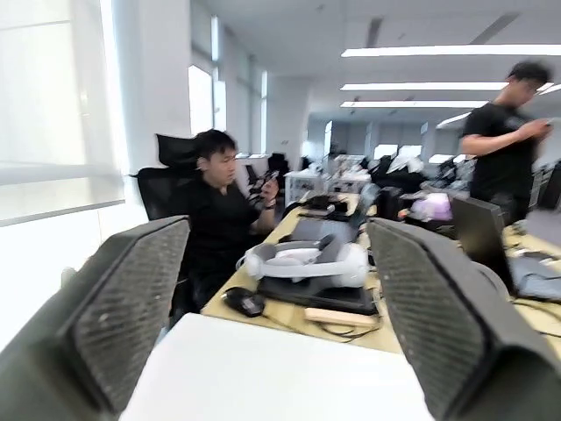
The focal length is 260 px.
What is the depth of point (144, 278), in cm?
7.1
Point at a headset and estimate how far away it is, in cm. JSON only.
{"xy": [296, 260], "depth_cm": 64.6}
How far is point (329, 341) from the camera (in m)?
0.485
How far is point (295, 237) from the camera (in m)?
1.106
